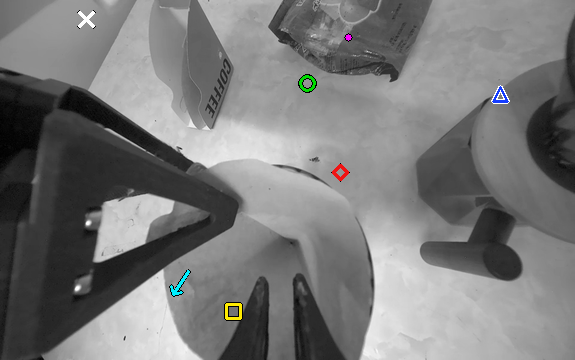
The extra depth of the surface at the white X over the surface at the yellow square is 14 inches.
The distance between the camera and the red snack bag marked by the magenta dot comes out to 10 inches.
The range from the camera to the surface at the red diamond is 10 inches.
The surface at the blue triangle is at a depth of 5 inches.
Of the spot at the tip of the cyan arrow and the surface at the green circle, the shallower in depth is the spot at the tip of the cyan arrow.
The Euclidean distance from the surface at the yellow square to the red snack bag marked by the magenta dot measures 11 inches.
